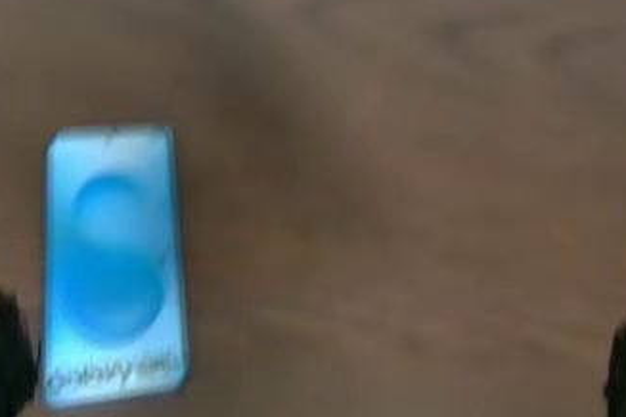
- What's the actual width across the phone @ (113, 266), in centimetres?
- 7.4 centimetres.
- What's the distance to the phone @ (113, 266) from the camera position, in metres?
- 0.354 metres.
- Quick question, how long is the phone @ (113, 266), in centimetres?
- 15.8 centimetres.
